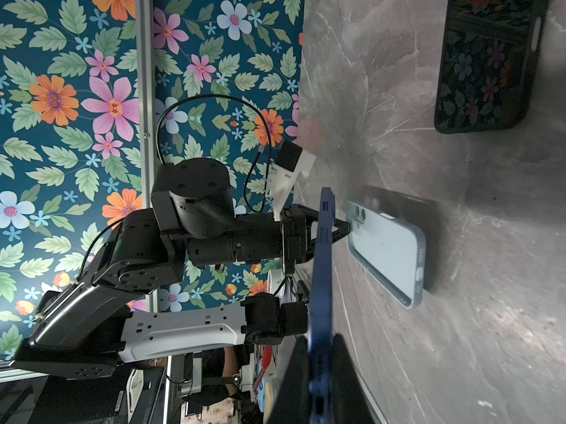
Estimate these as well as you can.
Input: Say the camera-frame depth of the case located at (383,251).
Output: 0.273 m
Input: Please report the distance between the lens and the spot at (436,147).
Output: 0.216 m
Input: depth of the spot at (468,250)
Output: 0.183 m
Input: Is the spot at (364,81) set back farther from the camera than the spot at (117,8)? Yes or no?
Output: no
